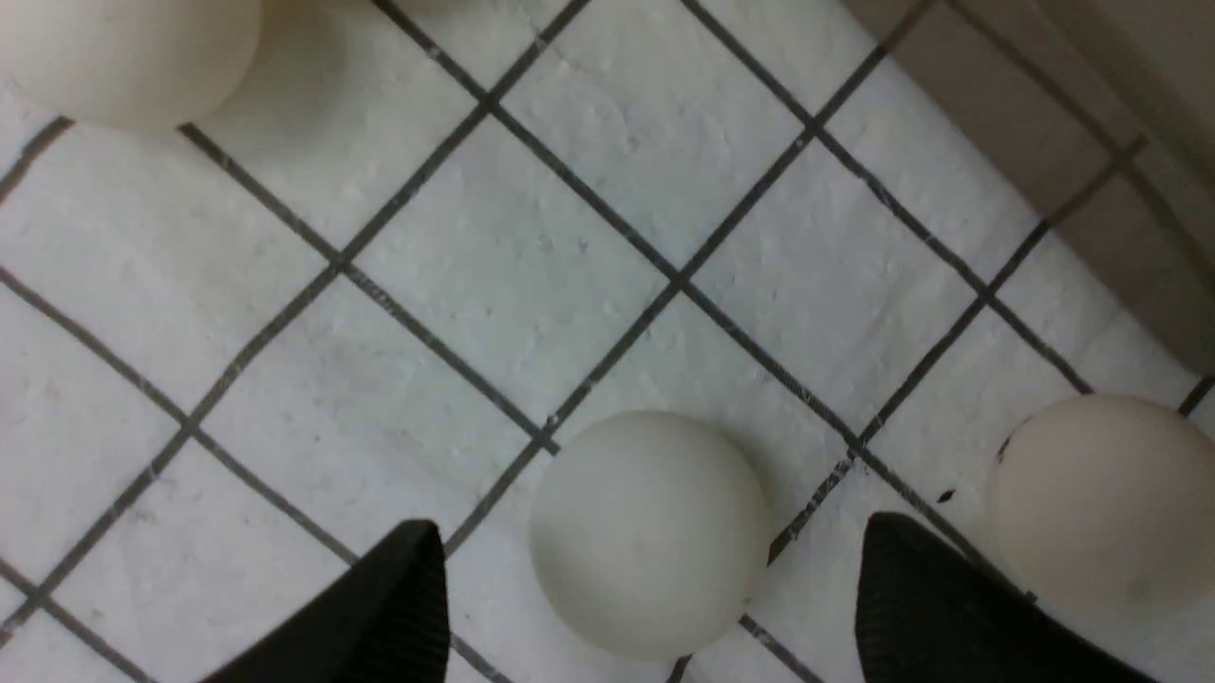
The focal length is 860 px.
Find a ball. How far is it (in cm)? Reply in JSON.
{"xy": [651, 532], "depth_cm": 15.2}
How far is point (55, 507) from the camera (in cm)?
15.0
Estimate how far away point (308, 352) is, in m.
0.154
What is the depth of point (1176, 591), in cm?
14.4
